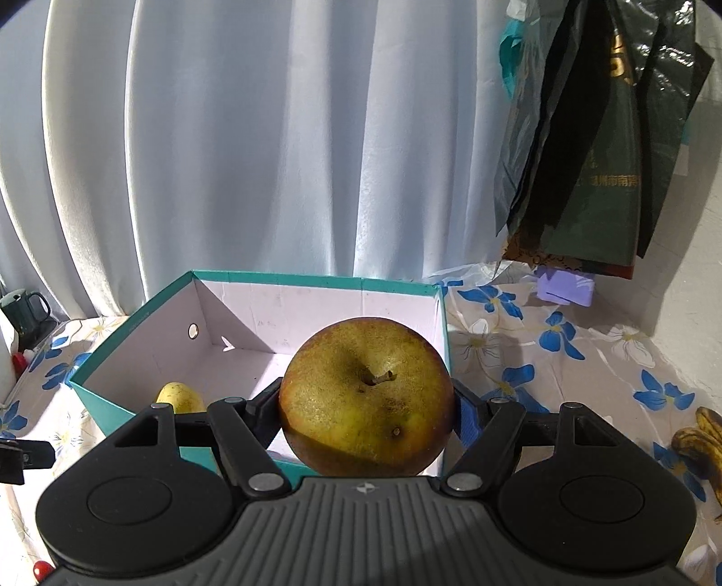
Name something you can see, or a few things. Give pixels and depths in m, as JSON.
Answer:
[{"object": "box", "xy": [136, 316], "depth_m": 0.278}]

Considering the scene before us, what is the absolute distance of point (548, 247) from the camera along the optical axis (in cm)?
33.7

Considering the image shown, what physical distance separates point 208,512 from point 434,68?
50.6 cm

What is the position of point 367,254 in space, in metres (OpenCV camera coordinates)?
(0.005, -0.079, 0.536)

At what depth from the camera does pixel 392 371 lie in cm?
10.7

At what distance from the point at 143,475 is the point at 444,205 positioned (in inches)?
20.33

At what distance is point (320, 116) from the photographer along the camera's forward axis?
1.323 feet

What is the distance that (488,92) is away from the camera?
40.4 centimetres

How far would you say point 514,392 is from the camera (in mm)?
327

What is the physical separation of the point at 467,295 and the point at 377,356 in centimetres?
43.8

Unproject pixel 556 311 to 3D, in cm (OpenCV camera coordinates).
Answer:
(29.6, 1.2, 46.1)

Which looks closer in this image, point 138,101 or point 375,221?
point 138,101

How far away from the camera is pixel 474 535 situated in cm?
4.2

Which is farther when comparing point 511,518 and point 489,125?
point 489,125

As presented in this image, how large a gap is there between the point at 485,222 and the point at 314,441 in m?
0.52

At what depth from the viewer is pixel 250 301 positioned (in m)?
0.37

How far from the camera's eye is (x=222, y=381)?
0.35 metres

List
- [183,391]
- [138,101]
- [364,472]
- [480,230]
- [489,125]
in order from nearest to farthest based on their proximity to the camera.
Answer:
[364,472]
[183,391]
[138,101]
[489,125]
[480,230]
